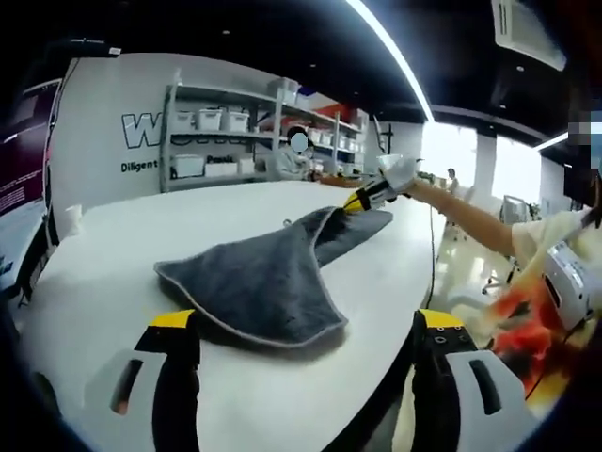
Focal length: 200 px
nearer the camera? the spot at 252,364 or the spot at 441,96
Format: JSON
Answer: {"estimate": "spot at 252,364"}
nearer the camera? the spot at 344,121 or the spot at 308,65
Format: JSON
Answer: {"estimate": "spot at 308,65"}
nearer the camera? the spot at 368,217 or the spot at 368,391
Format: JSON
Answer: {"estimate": "spot at 368,391"}
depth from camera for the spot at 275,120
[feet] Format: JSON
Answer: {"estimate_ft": 8.3}
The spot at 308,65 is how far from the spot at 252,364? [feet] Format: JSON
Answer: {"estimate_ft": 12.8}
